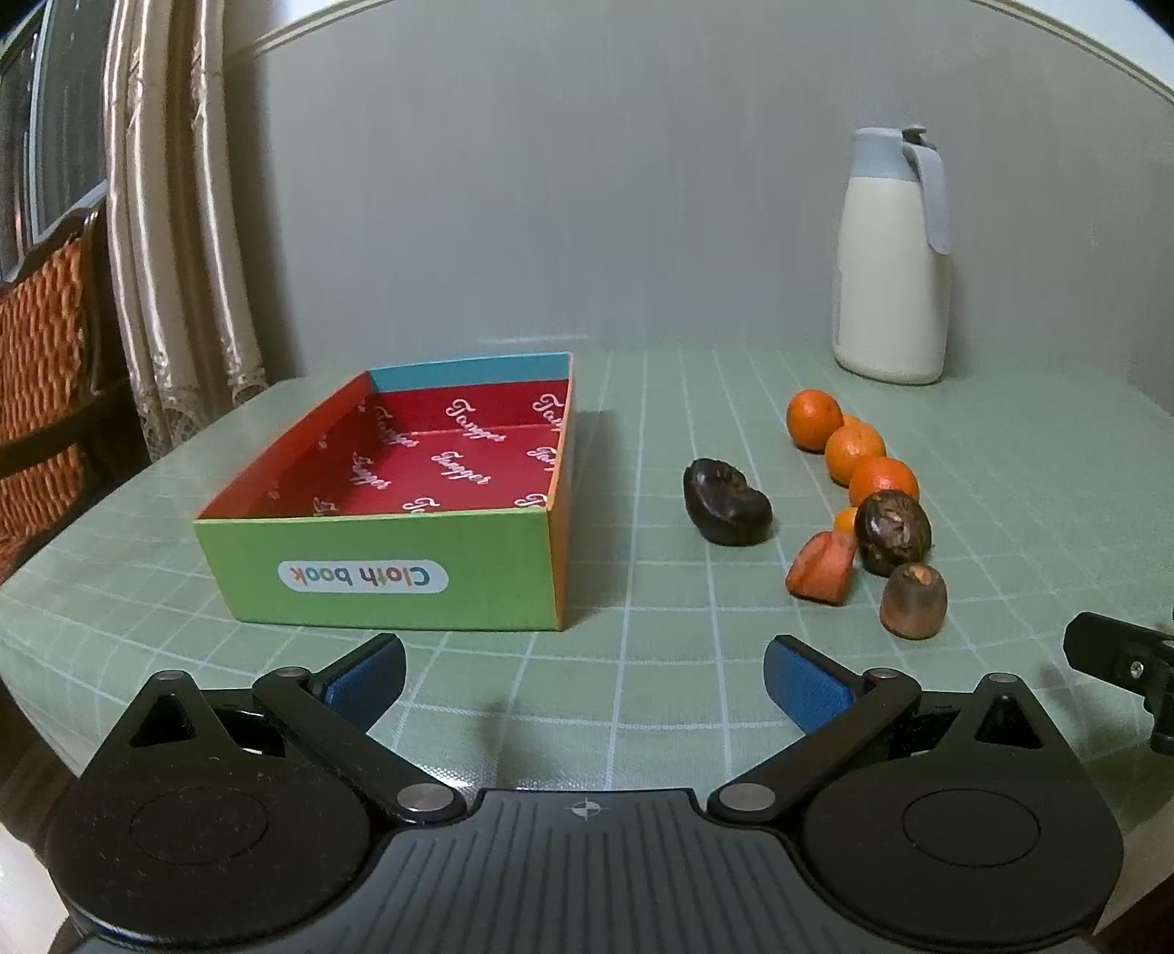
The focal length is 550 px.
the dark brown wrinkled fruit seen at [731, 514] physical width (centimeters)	5
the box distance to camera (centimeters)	40
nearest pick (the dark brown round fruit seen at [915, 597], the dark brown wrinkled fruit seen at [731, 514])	dark brown round fruit
